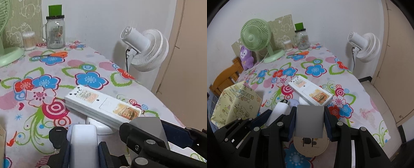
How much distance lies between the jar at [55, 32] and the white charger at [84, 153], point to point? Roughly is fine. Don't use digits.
Eighteen inches.
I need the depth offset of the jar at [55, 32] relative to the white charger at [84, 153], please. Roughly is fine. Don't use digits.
Fourteen inches.
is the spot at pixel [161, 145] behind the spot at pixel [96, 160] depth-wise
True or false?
False.
